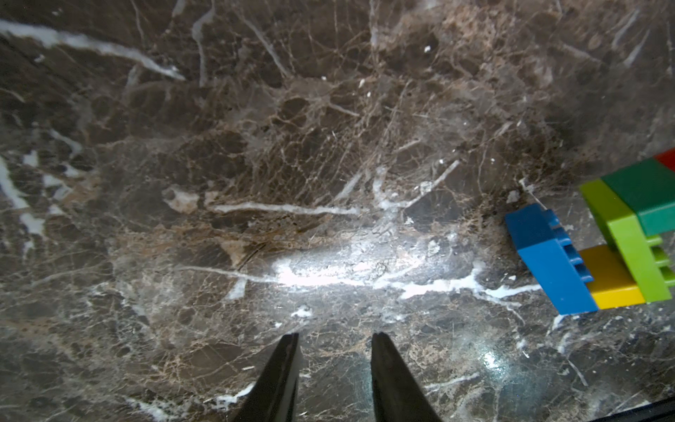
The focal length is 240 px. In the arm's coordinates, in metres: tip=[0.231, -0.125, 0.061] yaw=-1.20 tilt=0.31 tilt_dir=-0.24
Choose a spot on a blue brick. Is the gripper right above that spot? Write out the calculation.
Blue brick: at (552, 258)
Going straight down, the gripper lands at: (319, 278)
Error right in the picture ≈ 0.130 m
Error up in the picture ≈ 0.016 m
Picture right, in the arm's axes = (cos(yaw), sin(yaw)) = (cos(-1.20), sin(-1.20)) = (0.362, -0.932)
Picture up, in the arm's axes = (-sin(yaw), cos(yaw)) = (0.932, 0.362)
Move = error right * picture right + error up * picture up = 0.130 * (0.362, -0.932) + 0.016 * (0.932, 0.362) = (0.062, -0.115) m
New position = tip + move = (0.231, -0.125) + (0.062, -0.115) = (0.293, -0.240) m
Distance to move = sqrt(0.062^2 + (-0.115)^2) = 0.131 m
Lined up (within 0.02 m)? 0.131 >= 0.02, so no
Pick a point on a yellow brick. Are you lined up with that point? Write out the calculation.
Yellow brick: at (615, 291)
Going straight down, the gripper lands at: (319, 278)
Error right in the picture ≈ 0.160 m
Error up in the picture ≈ 0.001 m
Picture right, in the arm's axes = (cos(yaw), sin(yaw)) = (cos(-1.20), sin(-1.20)) = (0.362, -0.932)
Picture up, in the arm's axes = (-sin(yaw), cos(yaw)) = (0.932, 0.362)
Move = error right * picture right + error up * picture up = 0.160 * (0.362, -0.932) + 0.001 * (0.932, 0.362) = (0.059, -0.149) m
New position = tip + move = (0.231, -0.125) + (0.059, -0.149) = (0.290, -0.274) m
Distance to move = sqrt(0.059^2 + (-0.149)^2) = 0.160 m
Lined up (within 0.02 m)? 0.160 >= 0.02, so no
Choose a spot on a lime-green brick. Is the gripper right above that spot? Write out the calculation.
Lime-green brick: at (615, 208)
Going straight down, the gripper lands at: (319, 278)
Error right in the picture ≈ 0.148 m
Error up in the picture ≈ 0.045 m
Picture right, in the arm's axes = (cos(yaw), sin(yaw)) = (cos(-1.20), sin(-1.20)) = (0.362, -0.932)
Picture up, in the arm's axes = (-sin(yaw), cos(yaw)) = (0.932, 0.362)
Move = error right * picture right + error up * picture up = 0.148 * (0.362, -0.932) + 0.045 * (0.932, 0.362) = (0.096, -0.122) m
New position = tip + move = (0.231, -0.125) + (0.096, -0.122) = (0.327, -0.247) m
Distance to move = sqrt(0.096^2 + (-0.122)^2) = 0.155 m
Lined up (within 0.02 m)? 0.155 >= 0.02, so no
